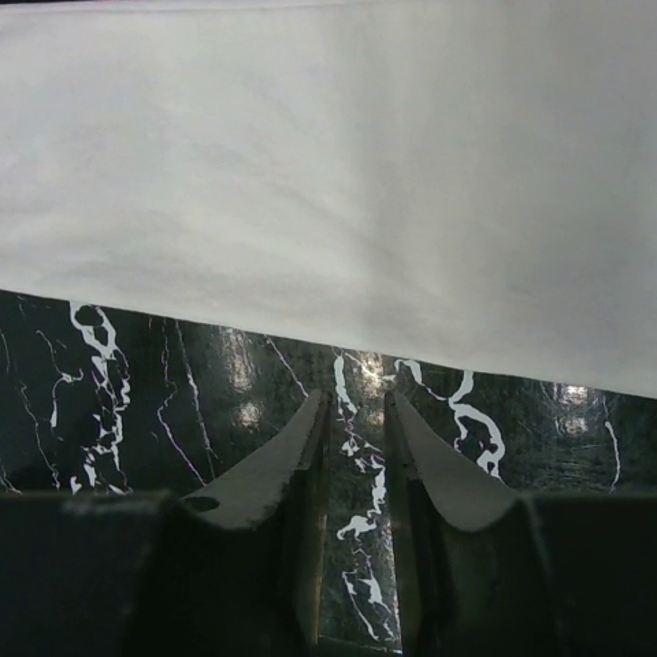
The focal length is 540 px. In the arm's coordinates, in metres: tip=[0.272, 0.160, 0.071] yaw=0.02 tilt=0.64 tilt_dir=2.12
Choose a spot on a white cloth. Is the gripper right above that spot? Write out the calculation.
White cloth: pixel (538, 188)
Going straight down, the gripper lands at: (413, 338)
Gap right in the picture ≈ 0.040 m
Gap up in the picture ≈ 0.055 m
Picture right, in the arm's axes = (cos(yaw), sin(yaw)) = (cos(0.02), sin(0.02)) = (1.000, 0.020)
Picture up, in the arm's axes = (-sin(yaw), cos(yaw)) = (-0.020, 1.000)
Move = gap right × picture right + gap up × picture up = 0.040 × (1.000, 0.020) + 0.055 × (-0.020, 1.000) = (0.039, 0.056) m
Target = tip + move = (0.272, 0.160) + (0.039, 0.056) = (0.311, 0.216) m
Length of the move = √(0.039² + 0.056²) = 0.068 m
Lined up (within 0.02 m)? 0.068 ≥ 0.02, so no
